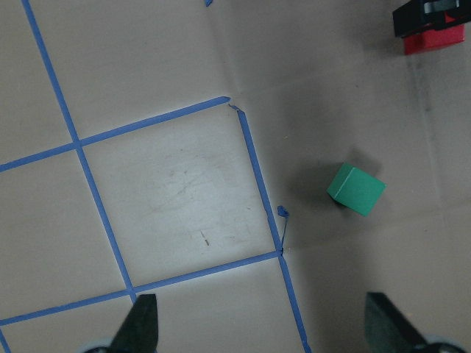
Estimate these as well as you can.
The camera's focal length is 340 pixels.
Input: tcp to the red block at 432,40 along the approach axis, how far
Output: ~26.4 cm
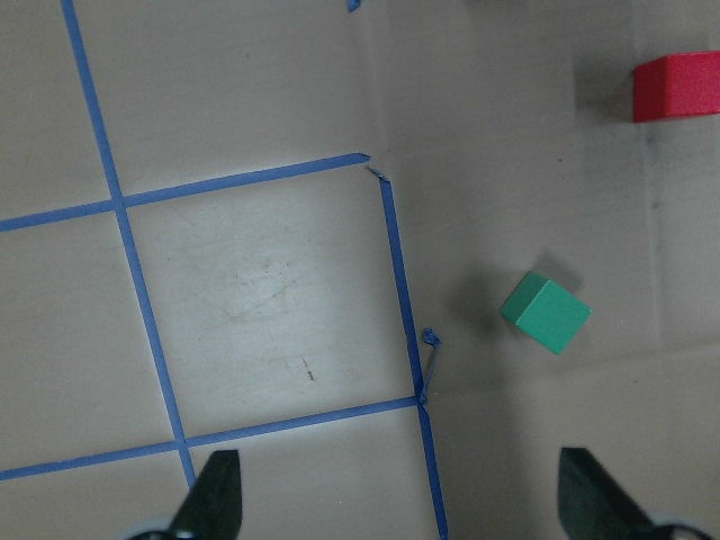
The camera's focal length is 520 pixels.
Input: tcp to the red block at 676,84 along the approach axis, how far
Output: ~28.0 cm
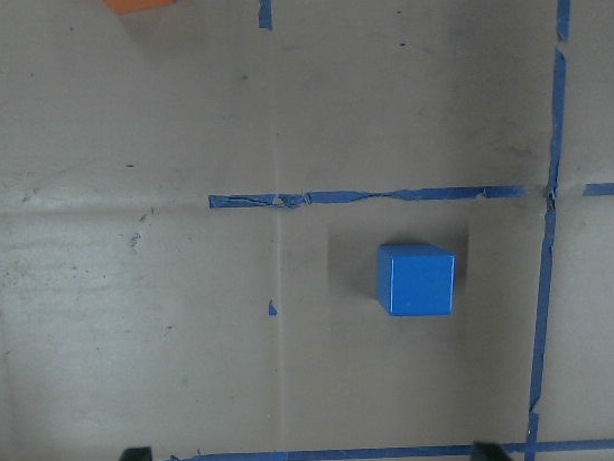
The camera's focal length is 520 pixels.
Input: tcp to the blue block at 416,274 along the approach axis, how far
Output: ~24.5 cm
